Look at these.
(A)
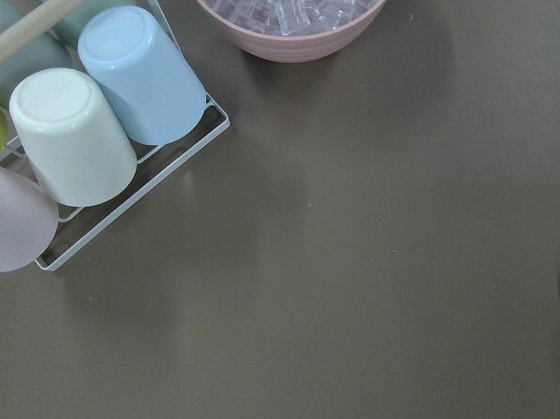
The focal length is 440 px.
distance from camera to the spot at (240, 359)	39 cm.
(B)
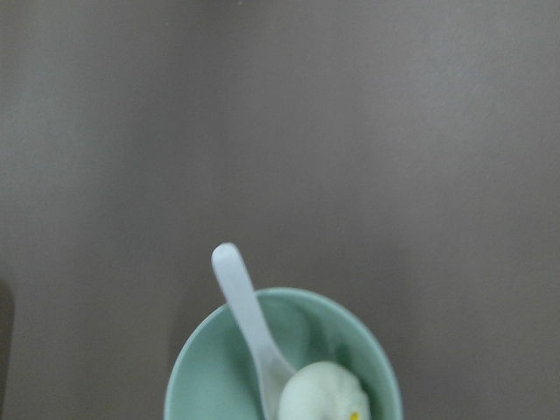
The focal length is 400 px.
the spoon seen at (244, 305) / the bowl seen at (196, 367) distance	5 cm.
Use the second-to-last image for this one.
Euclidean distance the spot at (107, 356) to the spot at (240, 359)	12 cm.
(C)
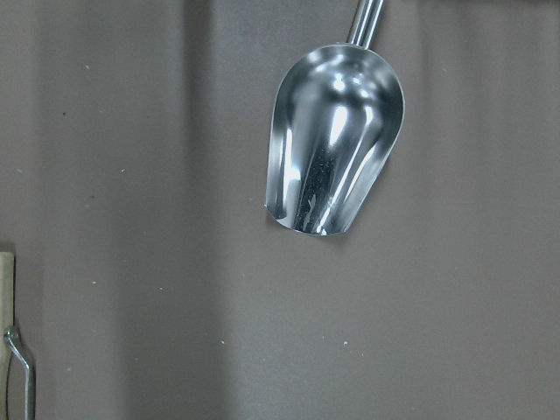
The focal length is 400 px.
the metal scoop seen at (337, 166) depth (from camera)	32 cm.
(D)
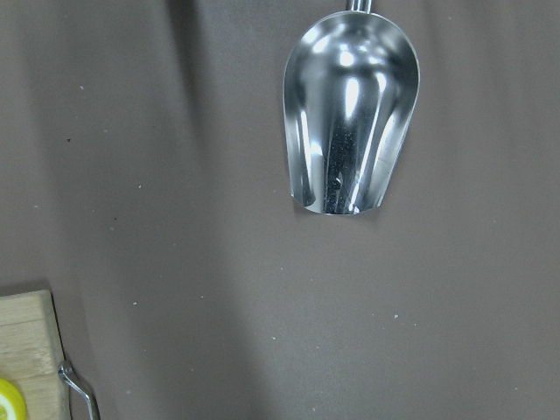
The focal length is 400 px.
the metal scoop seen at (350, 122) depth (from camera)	30 cm.
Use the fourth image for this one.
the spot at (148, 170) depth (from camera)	33 cm.
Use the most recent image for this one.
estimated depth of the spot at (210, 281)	34 cm.
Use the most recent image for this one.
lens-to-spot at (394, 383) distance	34 cm.
